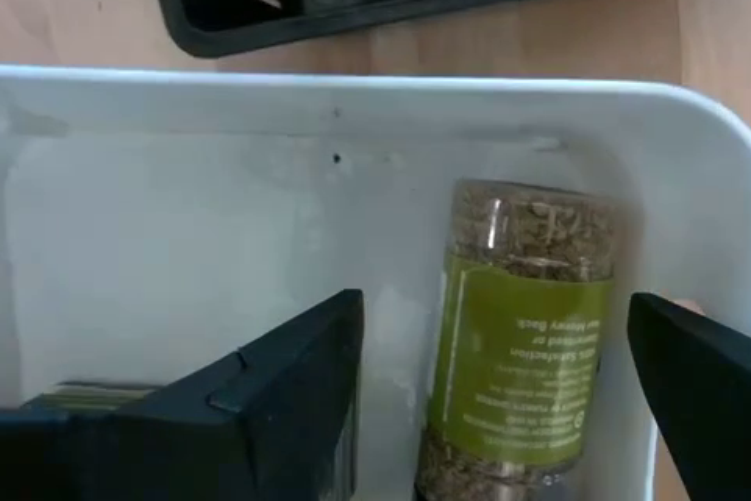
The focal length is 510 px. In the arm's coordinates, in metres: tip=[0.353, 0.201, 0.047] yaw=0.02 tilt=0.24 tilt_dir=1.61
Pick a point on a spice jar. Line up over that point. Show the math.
Spice jar: pixel (528, 272)
Where the gripper would land: (491, 301)
Offset right in the picture: about 0.008 m
Offset up in the picture: about 0.007 m
Picture right, in the arm's axes = (cos(yaw), sin(yaw)) = (cos(0.02), sin(0.02)) = (1.000, 0.020)
Picture up, in the arm's axes = (-sin(yaw), cos(yaw)) = (-0.020, 1.000)
Move = offset right * picture right + offset up * picture up = 0.008 * (1.000, 0.020) + 0.007 * (-0.020, 1.000) = (0.008, 0.007) m
New position = tip + move = (0.353, 0.201) + (0.008, 0.007) = (0.361, 0.208) m
Distance to move = sqrt(0.008^2 + 0.007^2) = 0.011 m
Already lined up (within 0.02 m)? 0.011 < 0.02, so yes
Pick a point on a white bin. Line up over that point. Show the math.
White bin: pixel (160, 217)
Where the gripper would land: (491, 301)
Offset right in the picture: about -0.101 m
Offset up in the picture: about 0.016 m
Picture right, in the arm's axes = (cos(yaw), sin(yaw)) = (cos(0.02), sin(0.02)) = (1.000, 0.020)
Picture up, in the arm's axes = (-sin(yaw), cos(yaw)) = (-0.020, 1.000)
Move = offset right * picture right + offset up * picture up = -0.101 * (1.000, 0.020) + 0.016 * (-0.020, 1.000) = (-0.101, 0.014) m
New position = tip + move = (0.353, 0.201) + (-0.101, 0.014) = (0.252, 0.215) m
Distance to move = sqrt((-0.101)^2 + 0.014^2) = 0.102 m
Already lined up (within 0.02 m)? 0.102 >= 0.02, so no
